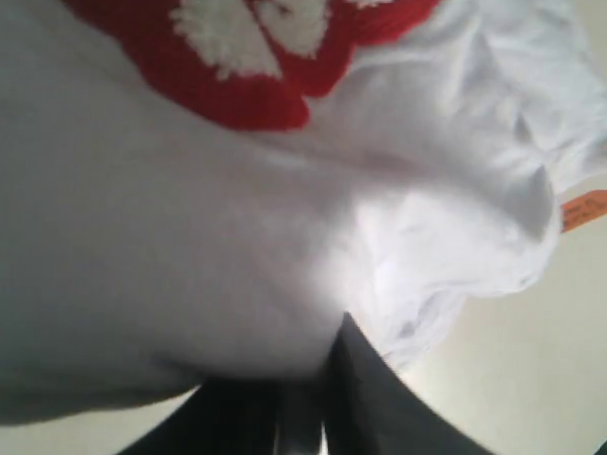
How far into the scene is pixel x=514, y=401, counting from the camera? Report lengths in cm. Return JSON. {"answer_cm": 42.9}
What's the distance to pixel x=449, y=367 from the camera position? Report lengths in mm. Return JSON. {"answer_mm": 348}
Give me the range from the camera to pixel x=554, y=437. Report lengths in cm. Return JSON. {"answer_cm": 52.3}
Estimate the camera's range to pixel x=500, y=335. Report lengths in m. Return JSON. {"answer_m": 0.370}
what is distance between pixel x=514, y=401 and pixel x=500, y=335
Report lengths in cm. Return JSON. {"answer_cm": 9.6}
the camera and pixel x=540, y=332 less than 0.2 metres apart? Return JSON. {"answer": false}
